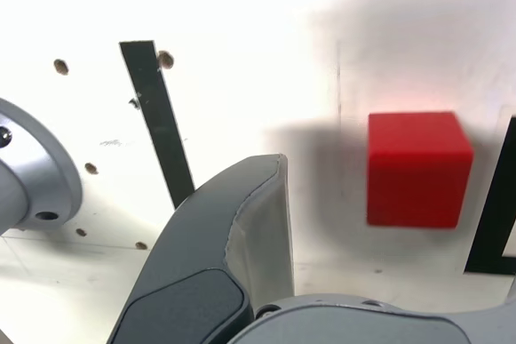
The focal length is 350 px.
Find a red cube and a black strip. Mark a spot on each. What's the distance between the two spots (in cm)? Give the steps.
Red cube: pixel (421, 153), depth ≈ 13.5 cm
Black strip: pixel (138, 53), depth ≈ 17.8 cm
Gap in the image plane ≈ 14.0 cm
Depth gap = 17.8 − 13.5 = 4.3 cm
Straight-line distance = √(gap in the image plane² + depth gap²) = √(14.0² + 4.3²) = 14.6 cm
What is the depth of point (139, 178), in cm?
22.6
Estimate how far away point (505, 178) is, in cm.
17.8
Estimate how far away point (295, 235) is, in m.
0.23
